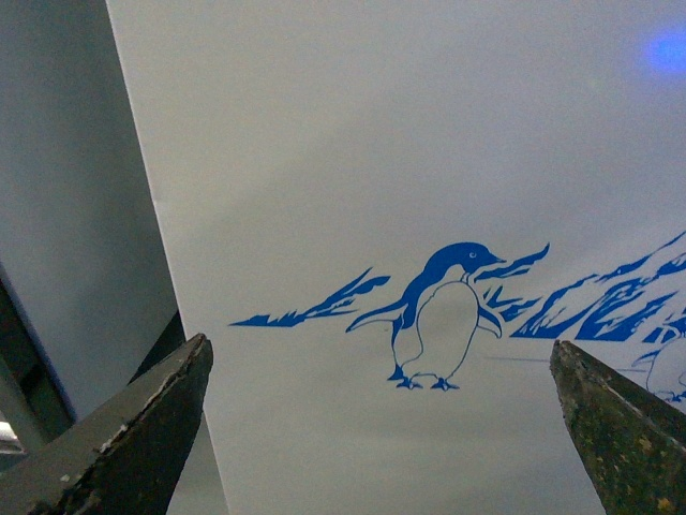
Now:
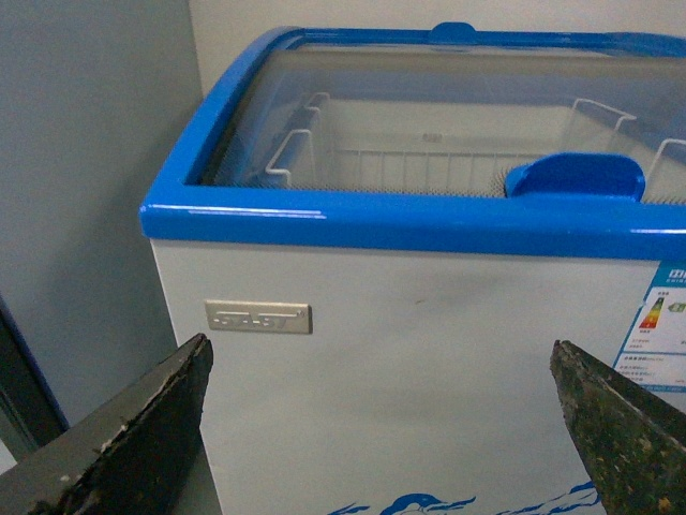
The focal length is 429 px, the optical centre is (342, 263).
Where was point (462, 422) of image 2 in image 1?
[453, 433]
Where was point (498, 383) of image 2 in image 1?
[488, 396]
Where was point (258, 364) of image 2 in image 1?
[257, 377]
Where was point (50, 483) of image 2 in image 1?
on the gripper
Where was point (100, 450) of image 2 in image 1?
on the gripper
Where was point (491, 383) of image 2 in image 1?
[481, 396]
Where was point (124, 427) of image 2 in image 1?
on the gripper
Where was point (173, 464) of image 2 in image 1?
on the gripper
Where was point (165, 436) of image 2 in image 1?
on the gripper
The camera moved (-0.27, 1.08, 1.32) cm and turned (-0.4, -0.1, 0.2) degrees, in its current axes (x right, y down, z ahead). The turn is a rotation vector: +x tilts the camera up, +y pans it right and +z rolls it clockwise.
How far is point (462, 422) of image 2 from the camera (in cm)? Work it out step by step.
Same point in image 1: (453, 433)
Lens distortion: small
Without the rotation = (453, 433) rotated by (0.4, 0.1, -0.2) degrees = (454, 429)
Disparity in x = 454 - 462 = -8 px, too small to triangulate
Estimated depth ~ 32.2 cm
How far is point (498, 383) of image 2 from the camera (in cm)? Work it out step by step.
Same point in image 1: (488, 396)
Lens distortion: small
Without the rotation = (488, 396) rotated by (0.4, 0.1, -0.2) degrees = (489, 392)
Disparity in x = 489 - 498 = -9 px, too small to triangulate
Estimated depth ~ 30.2 cm
